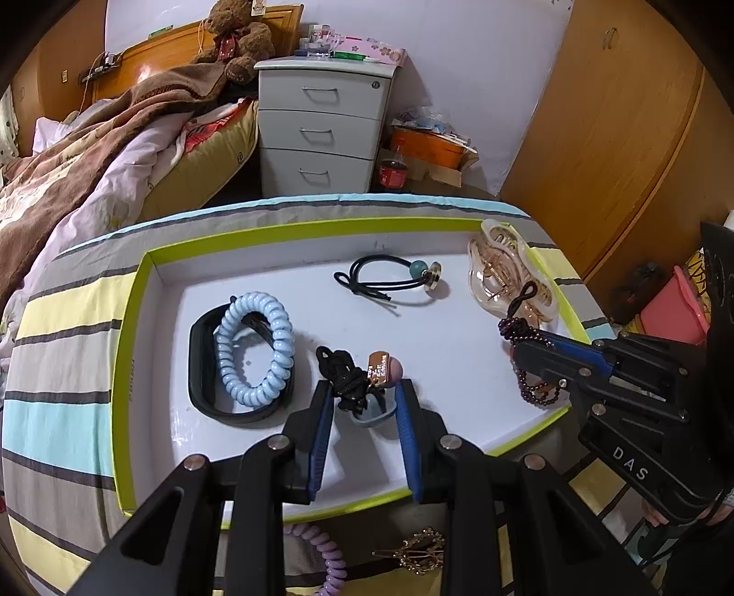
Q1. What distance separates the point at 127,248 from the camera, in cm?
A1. Looking through the camera, the point at 127,248 is about 17.4 cm away.

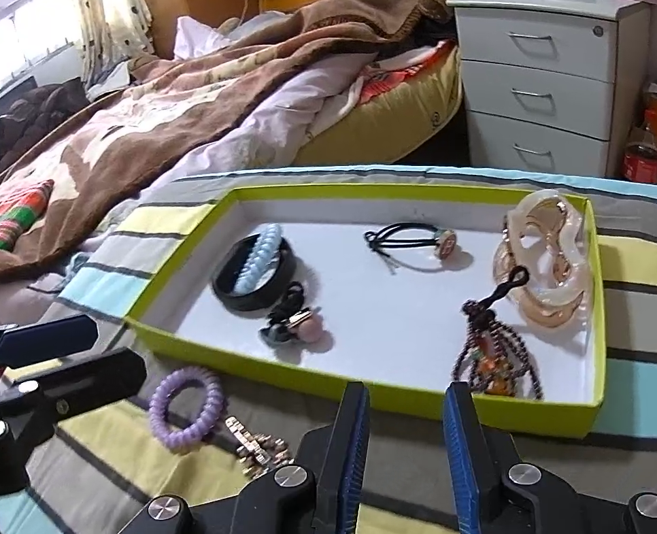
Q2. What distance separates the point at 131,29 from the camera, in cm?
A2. Looking through the camera, the point at 131,29 is about 219.8 cm away.

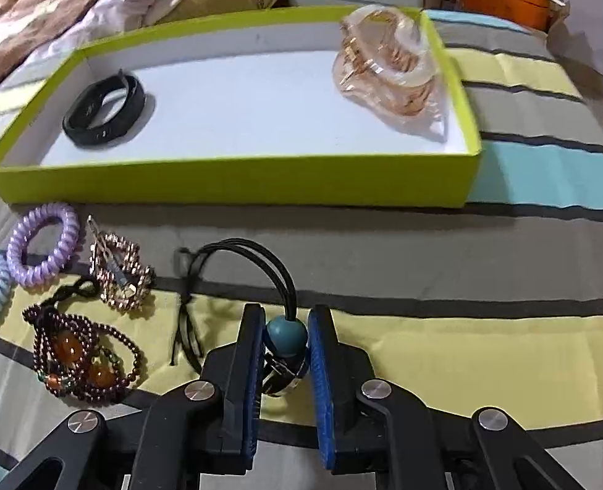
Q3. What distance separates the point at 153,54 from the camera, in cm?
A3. Looking through the camera, the point at 153,54 is about 25.8 cm away.

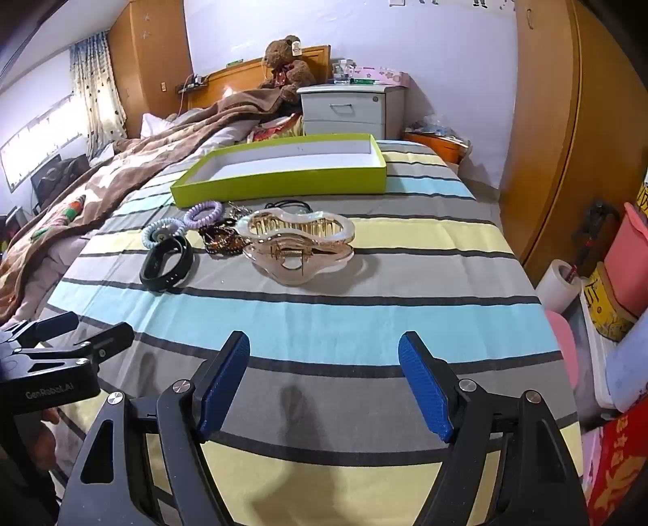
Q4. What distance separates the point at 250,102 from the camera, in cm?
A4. Looking through the camera, the point at 250,102 is about 98.5 cm away.

